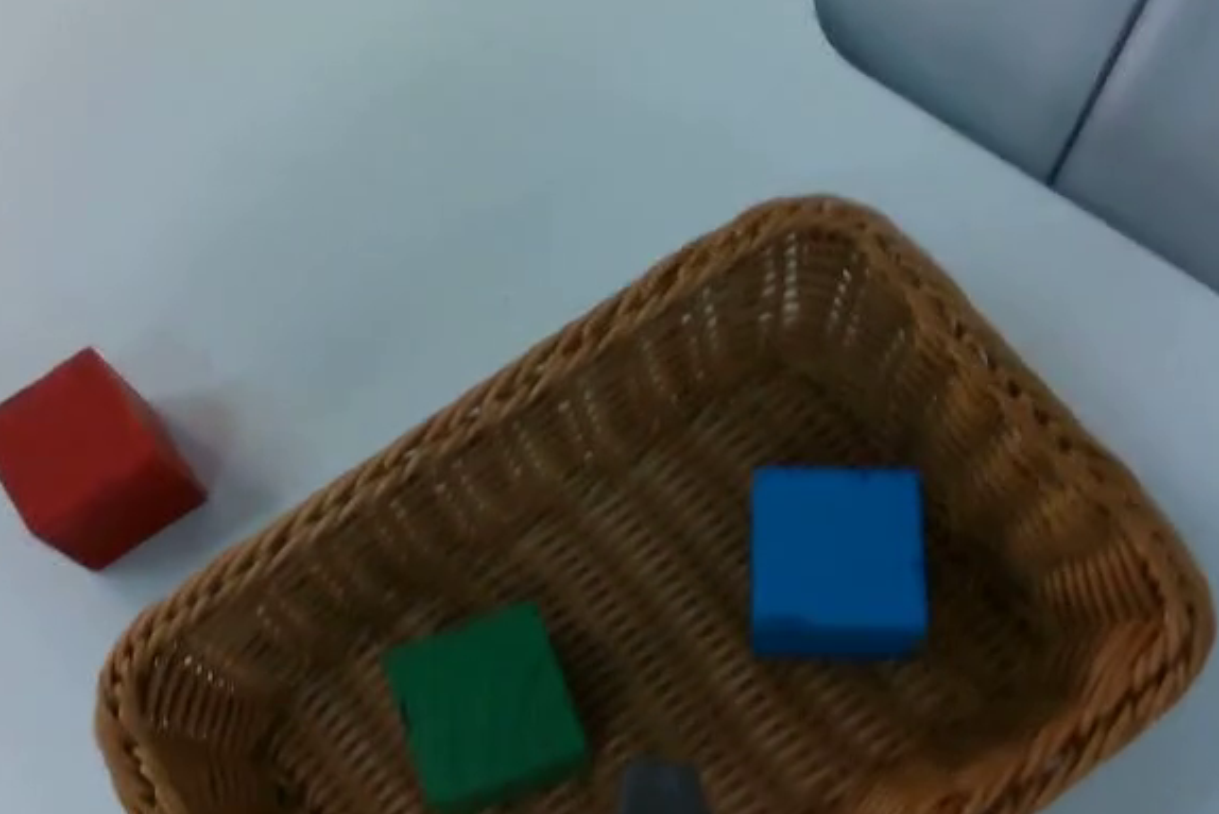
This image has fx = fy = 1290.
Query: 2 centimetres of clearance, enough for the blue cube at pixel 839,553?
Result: Nope
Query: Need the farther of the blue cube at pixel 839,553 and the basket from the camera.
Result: The basket
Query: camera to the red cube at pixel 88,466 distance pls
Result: Around 42.7 centimetres
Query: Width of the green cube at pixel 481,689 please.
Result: Around 4.7 centimetres
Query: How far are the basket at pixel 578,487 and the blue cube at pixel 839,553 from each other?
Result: Around 10.3 centimetres
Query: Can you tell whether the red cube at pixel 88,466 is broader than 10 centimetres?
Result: Nope
